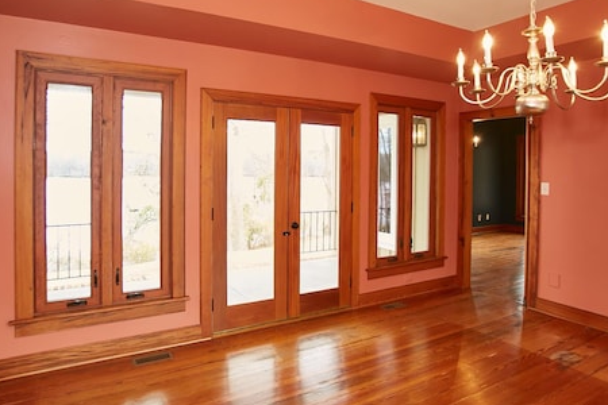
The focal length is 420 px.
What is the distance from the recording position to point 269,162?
4.09 m

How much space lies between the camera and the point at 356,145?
181 inches

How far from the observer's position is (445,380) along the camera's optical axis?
3.02m

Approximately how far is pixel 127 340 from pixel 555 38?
4.43m

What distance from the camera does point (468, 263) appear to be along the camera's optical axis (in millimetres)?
5618

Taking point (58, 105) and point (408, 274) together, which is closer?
point (58, 105)

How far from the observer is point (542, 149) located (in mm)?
4629

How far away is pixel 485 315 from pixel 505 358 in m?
1.12

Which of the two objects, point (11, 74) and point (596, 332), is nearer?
point (11, 74)

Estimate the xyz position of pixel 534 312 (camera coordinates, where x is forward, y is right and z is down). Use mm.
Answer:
(4559, 2514, 1201)

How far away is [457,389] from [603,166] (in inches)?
109

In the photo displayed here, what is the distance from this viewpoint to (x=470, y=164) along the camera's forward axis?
5590 millimetres

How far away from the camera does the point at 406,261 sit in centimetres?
511

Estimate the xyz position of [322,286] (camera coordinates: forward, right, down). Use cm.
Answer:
(451, 20, 91)

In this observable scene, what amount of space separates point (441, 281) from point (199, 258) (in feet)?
10.6

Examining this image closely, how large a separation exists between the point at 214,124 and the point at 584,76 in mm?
3667

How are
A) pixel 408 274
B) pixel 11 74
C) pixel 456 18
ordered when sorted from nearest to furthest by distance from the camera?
1. pixel 11 74
2. pixel 456 18
3. pixel 408 274

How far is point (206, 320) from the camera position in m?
3.79

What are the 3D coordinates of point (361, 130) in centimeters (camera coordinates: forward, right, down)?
(463, 63, -79)

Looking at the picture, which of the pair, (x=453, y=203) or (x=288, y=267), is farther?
(x=453, y=203)

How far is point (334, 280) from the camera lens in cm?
458

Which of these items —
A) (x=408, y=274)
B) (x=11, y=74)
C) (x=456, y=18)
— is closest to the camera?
(x=11, y=74)

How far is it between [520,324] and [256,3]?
3.84 metres
